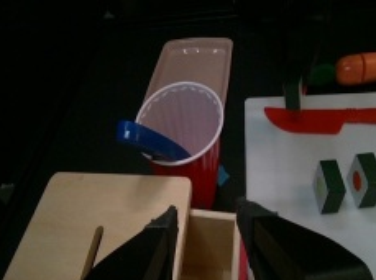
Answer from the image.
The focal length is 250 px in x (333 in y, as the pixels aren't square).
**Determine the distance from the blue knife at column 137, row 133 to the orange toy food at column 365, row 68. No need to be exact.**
Close to 14 in.

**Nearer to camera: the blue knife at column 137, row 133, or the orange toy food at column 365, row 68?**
the blue knife

